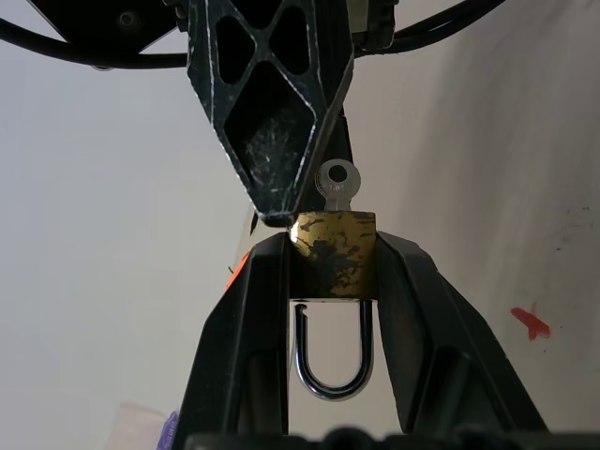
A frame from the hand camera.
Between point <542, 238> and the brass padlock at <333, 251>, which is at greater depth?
I'd go with point <542, 238>.
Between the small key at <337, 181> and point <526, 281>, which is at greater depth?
I'd go with point <526, 281>.
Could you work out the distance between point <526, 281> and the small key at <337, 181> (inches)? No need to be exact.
They're about 3 in apart.
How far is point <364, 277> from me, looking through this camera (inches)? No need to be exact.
Roughly 4 in from the viewpoint.
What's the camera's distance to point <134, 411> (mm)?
545 mm, roughly.
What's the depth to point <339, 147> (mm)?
Point <339, 147> sits about 112 mm away.
